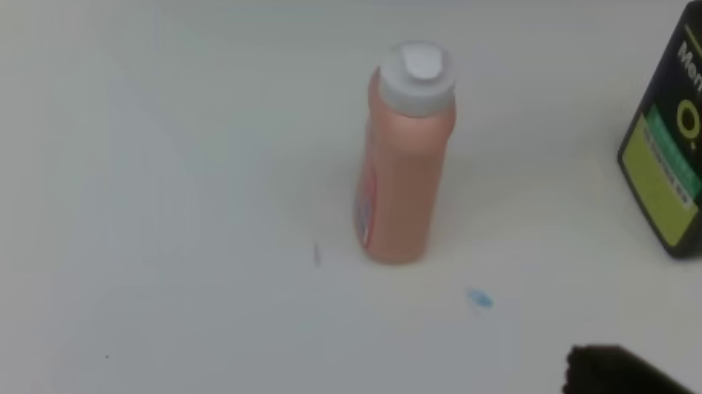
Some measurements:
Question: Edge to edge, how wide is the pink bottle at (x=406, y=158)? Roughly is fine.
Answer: My estimate is 3 centimetres.

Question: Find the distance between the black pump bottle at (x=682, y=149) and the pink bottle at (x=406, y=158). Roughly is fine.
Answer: 12 centimetres or so.

